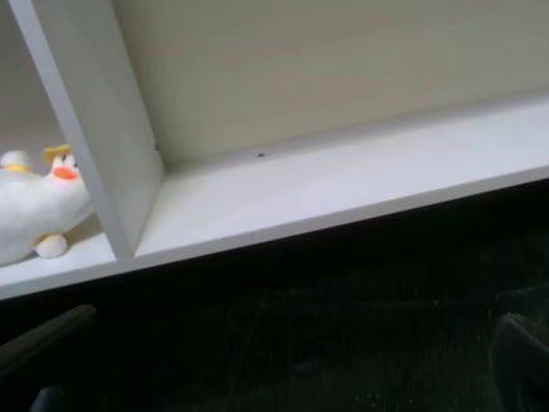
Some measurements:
If the right half of the photo were blacked out, could you still see the white duck plush?
Yes.
Sweeping your eyes across from the left edge, would the white duck plush be seen after or before the midpoint?
Before.
